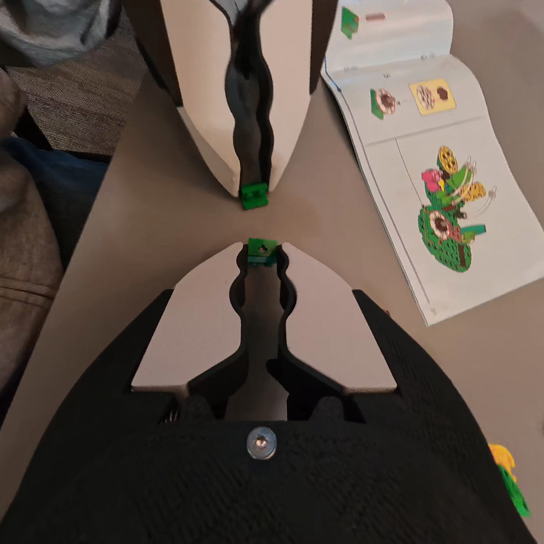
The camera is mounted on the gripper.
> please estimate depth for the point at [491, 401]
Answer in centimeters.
about 17.4 centimeters
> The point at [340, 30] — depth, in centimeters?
about 19.0 centimeters
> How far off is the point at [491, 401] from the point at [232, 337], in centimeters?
about 19.0 centimeters
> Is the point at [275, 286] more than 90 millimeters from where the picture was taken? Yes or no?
yes
